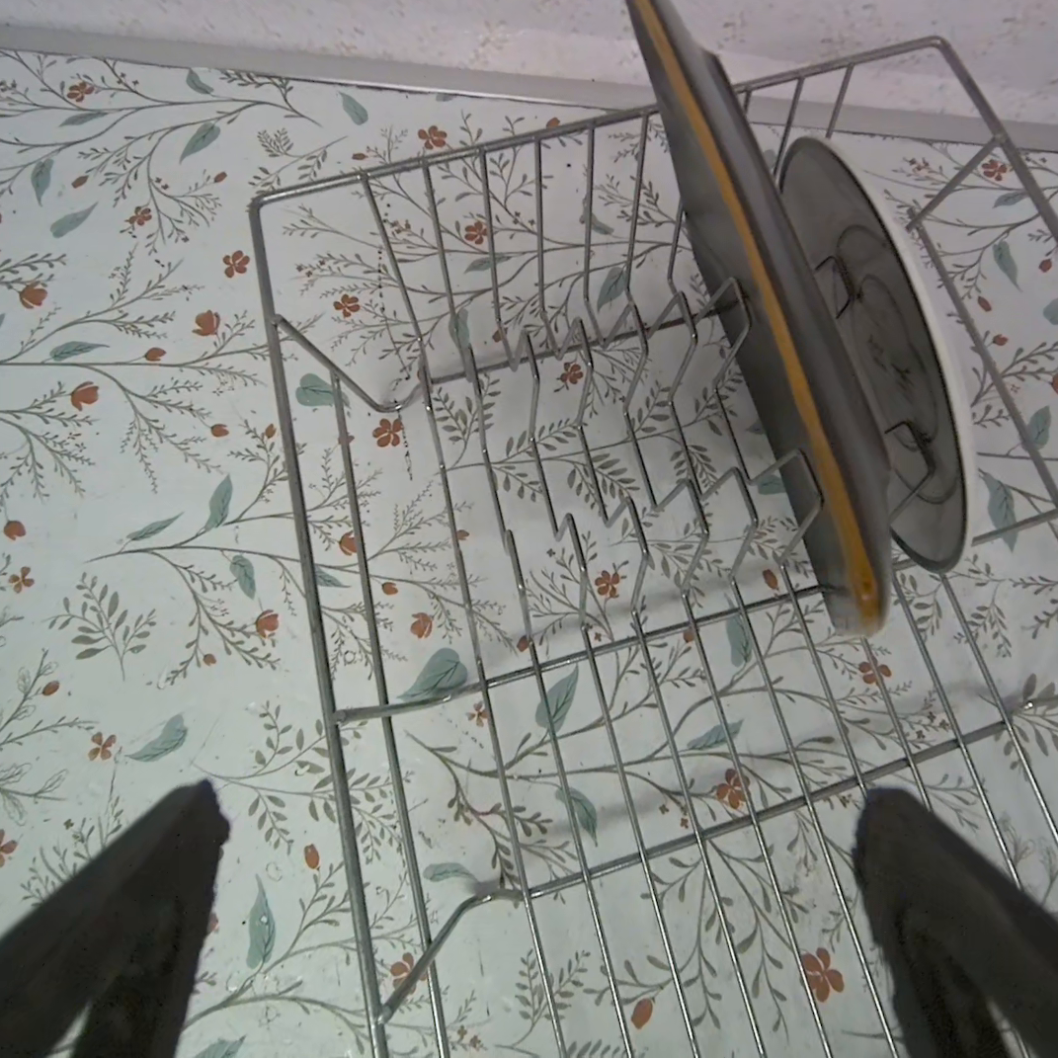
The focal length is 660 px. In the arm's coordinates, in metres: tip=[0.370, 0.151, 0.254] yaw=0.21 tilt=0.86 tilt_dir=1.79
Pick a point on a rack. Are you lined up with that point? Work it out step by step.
Rack: at (670, 745)
Going straight down, the gripper lands at: (544, 768)
Gap right in the picture ≈ 0.061 m
Gap up in the picture ≈ 0.009 m
Picture right, in the arm's axes = (cos(yaw), sin(yaw)) = (cos(0.21), sin(0.21)) = (0.978, 0.208)
Picture up, in the arm's axes = (-sin(yaw), cos(yaw)) = (-0.208, 0.978)
Move = gap right × picture right + gap up × picture up = 0.061 × (0.978, 0.208) + 0.009 × (-0.208, 0.978) = (0.058, 0.021) m
Goal = tip + move = (0.370, 0.151) + (0.058, 0.021) = (0.428, 0.172) m
Length of the move = √(0.058² + 0.021²) = 0.062 m
Lined up (within 0.02 m)? 0.062 ≥ 0.02, so no
